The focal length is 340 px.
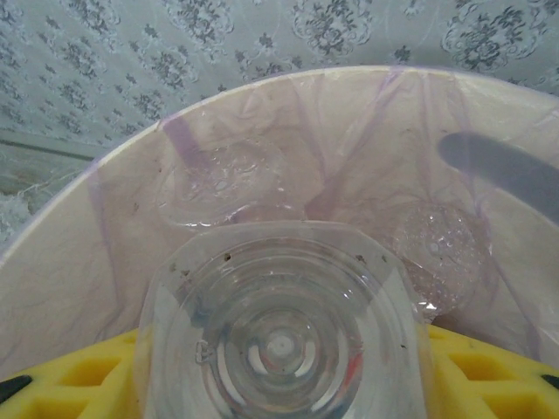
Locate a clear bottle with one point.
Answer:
(279,340)

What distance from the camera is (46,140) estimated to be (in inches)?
22.37

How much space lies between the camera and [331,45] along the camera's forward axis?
28.3 centimetres

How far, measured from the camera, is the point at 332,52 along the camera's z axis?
28.8 cm

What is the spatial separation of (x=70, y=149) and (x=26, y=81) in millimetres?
123

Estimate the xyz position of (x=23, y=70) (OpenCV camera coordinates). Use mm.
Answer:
(-332, -180, 435)

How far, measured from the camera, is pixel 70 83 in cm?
43.2

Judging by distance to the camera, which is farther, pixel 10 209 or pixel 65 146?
pixel 65 146

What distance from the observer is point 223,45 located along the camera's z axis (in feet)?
1.03

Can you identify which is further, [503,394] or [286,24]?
[286,24]

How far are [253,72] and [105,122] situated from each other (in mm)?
281

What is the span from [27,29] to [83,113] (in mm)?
133

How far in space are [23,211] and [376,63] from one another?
527 mm

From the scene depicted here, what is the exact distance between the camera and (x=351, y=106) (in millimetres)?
156

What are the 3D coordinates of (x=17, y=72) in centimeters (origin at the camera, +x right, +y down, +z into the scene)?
(-34.5, -18.1, 44.2)

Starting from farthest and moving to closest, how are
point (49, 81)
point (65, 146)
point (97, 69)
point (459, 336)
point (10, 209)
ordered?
point (65, 146)
point (10, 209)
point (49, 81)
point (97, 69)
point (459, 336)

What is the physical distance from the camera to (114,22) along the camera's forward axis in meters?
0.32

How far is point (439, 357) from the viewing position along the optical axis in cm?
6.9
